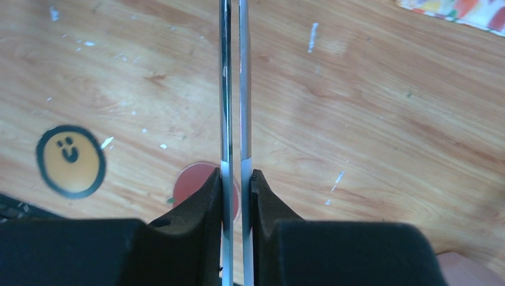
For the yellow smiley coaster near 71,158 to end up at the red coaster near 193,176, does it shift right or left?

right

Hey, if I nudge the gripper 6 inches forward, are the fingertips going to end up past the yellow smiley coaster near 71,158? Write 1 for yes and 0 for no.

1

